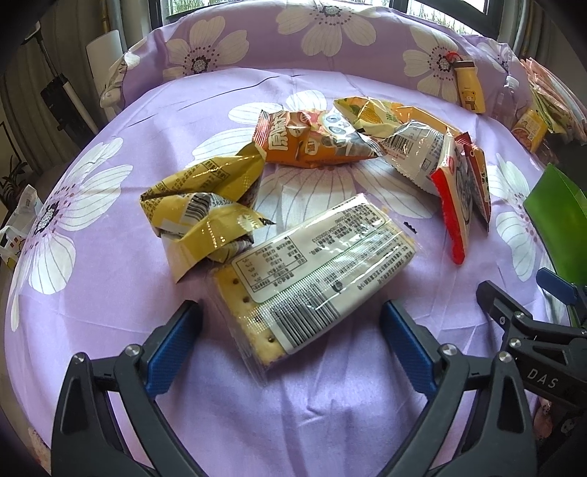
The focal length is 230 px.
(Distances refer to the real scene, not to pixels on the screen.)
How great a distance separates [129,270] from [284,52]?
502 mm

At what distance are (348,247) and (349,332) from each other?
4.3cm

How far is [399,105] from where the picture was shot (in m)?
0.20

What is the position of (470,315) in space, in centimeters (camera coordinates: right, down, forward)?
(11.0, 4.7, 10.3)

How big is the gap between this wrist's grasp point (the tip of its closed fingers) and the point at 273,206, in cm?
6.1

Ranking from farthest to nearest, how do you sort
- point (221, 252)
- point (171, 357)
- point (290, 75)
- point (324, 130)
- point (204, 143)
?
point (290, 75) → point (204, 143) → point (324, 130) → point (221, 252) → point (171, 357)

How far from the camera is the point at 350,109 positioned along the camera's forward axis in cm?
20.9

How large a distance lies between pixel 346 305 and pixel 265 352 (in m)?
0.04

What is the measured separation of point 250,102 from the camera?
0.797ft

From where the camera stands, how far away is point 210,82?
300 mm

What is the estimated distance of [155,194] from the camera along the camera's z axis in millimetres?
93

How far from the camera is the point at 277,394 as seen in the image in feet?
0.27

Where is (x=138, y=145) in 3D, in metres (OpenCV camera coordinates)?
(-0.174, -0.106, 0.190)

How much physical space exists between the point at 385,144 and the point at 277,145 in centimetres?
8.7

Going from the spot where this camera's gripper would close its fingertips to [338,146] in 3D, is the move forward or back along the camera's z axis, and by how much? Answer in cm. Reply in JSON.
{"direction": "forward", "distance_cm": 2.2}

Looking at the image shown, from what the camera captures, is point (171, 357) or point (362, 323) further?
point (362, 323)

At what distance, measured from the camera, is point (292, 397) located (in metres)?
0.08

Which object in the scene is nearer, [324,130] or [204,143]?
[324,130]

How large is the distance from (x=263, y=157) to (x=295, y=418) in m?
0.12

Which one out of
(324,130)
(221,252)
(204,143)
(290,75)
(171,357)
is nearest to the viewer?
(171,357)

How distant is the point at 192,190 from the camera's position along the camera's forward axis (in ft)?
0.31

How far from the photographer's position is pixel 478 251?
131 mm

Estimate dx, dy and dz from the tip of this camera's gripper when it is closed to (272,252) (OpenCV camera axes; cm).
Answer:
(-1.0, -2.9, -2.2)

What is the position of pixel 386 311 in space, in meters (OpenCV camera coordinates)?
(0.044, 0.034, 0.098)

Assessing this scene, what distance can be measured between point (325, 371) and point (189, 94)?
0.39 m

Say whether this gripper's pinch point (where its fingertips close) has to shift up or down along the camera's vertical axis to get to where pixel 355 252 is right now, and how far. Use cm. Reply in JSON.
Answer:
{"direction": "up", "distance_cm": 2.9}

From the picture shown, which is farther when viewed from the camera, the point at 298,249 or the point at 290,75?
the point at 290,75
